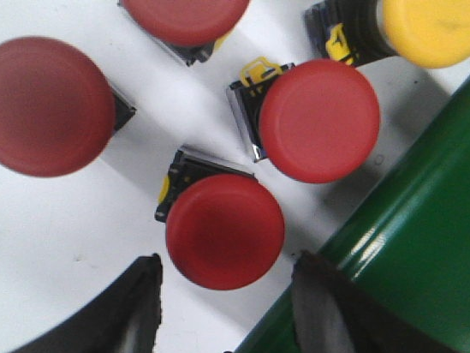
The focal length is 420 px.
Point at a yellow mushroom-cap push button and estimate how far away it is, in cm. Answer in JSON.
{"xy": [437, 33], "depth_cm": 12.9}
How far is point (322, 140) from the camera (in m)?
0.13
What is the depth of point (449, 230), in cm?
15.0
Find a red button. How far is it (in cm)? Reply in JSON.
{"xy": [41, 100], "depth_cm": 11.4}
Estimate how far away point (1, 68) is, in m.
0.11
